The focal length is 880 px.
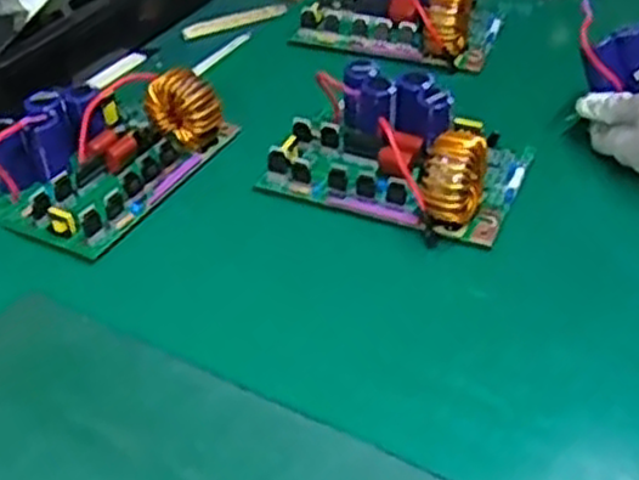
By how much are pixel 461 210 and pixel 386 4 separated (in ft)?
1.053

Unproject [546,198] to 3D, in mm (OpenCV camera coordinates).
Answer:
(174, -32, 676)

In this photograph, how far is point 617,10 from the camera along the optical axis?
0.954 m

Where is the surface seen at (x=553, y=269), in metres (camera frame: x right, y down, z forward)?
(0.166, 0.021, 0.625)

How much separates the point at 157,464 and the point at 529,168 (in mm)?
372

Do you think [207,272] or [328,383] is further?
[207,272]

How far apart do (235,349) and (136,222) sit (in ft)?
0.489

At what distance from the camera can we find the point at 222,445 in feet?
1.698

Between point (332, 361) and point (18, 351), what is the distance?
7.98 inches

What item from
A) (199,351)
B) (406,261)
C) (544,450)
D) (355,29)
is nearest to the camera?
(544,450)

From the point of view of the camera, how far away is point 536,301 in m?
0.602

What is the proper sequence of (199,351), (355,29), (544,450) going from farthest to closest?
1. (355,29)
2. (199,351)
3. (544,450)

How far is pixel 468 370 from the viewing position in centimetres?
55.8

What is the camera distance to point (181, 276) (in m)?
0.621

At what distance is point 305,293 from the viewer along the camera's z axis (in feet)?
1.983

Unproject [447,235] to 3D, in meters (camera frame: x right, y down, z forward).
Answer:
(0.094, -0.004, 0.648)

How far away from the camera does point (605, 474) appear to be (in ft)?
1.610

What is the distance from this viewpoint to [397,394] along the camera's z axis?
0.547 metres

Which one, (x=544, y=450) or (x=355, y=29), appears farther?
(x=355, y=29)

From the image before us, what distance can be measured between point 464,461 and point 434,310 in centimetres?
12.0

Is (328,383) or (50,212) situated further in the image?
(50,212)

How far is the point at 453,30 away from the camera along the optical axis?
80.7cm

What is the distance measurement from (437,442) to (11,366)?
272 millimetres
